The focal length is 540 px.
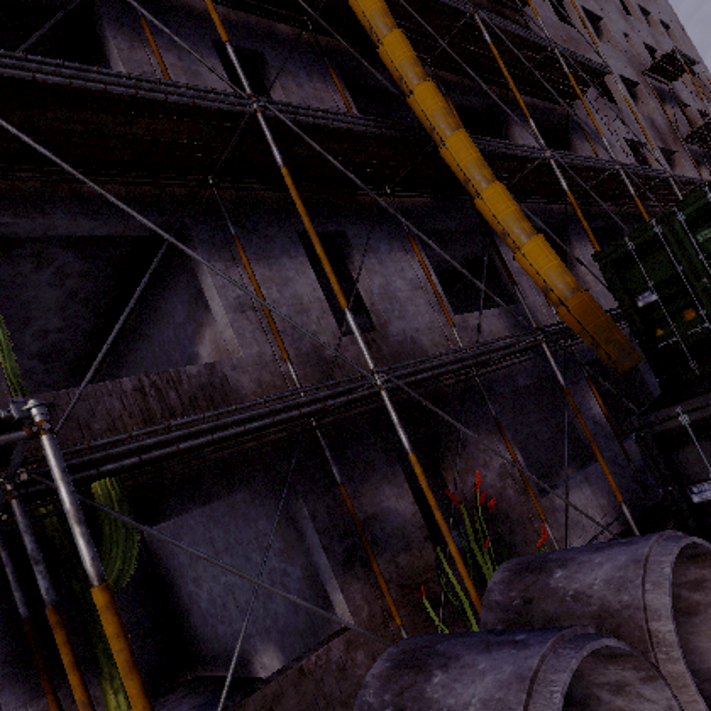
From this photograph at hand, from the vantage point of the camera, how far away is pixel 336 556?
7159mm

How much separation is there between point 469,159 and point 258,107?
304 cm

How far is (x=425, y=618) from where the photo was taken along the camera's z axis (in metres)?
7.57

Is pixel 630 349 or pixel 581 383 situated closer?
pixel 630 349

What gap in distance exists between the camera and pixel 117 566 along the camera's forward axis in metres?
5.24

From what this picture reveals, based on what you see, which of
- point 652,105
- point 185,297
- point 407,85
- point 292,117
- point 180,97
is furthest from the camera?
point 652,105

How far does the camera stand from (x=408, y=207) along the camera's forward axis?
11.9 meters

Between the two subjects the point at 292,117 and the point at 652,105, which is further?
the point at 652,105

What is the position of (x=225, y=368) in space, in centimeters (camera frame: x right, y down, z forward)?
(-180, 20, 745)

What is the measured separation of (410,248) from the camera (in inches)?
444

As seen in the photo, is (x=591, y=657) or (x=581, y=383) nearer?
(x=591, y=657)

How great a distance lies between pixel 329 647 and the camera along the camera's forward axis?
652cm

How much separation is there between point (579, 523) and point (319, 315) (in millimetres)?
6754

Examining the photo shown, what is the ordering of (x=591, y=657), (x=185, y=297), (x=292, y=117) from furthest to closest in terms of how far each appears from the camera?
(x=185, y=297), (x=292, y=117), (x=591, y=657)

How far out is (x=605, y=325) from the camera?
7143 millimetres

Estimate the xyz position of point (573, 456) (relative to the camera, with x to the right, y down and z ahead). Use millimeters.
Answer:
(7037, 3337, 17536)

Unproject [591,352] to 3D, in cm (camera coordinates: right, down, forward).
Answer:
(601, 1, 1409)

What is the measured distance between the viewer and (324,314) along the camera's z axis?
9.03m

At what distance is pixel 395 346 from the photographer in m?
9.73

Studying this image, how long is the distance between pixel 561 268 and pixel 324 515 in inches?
183

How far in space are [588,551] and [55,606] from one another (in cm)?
371

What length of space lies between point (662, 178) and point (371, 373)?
55.2 feet

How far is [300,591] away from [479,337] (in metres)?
6.19
